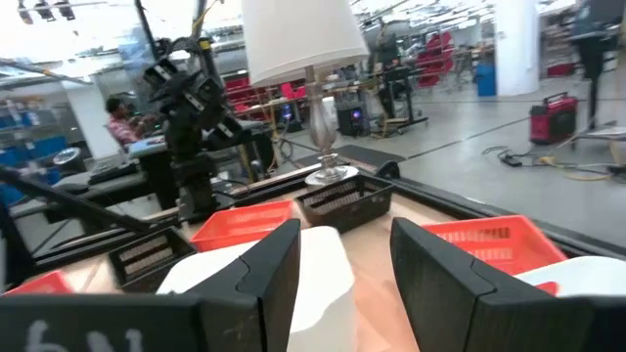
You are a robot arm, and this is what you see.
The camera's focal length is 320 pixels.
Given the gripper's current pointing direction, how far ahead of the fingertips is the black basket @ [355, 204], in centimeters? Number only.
38.8
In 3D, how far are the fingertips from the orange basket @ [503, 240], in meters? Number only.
0.347
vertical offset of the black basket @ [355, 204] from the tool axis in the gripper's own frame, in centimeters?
down: 17.5
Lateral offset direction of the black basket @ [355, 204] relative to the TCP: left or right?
right
